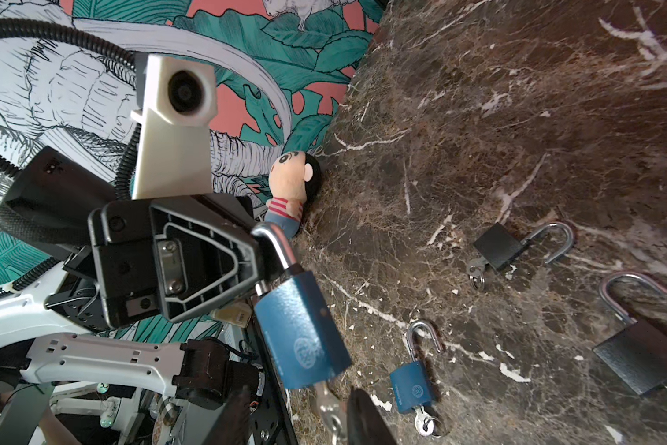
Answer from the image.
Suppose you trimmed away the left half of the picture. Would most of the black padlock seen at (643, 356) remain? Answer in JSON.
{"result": "yes"}
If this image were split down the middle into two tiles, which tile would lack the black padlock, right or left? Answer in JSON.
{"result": "left"}
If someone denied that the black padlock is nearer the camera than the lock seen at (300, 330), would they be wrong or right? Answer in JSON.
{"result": "right"}
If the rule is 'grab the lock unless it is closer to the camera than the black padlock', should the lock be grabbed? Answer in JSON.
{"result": "no"}
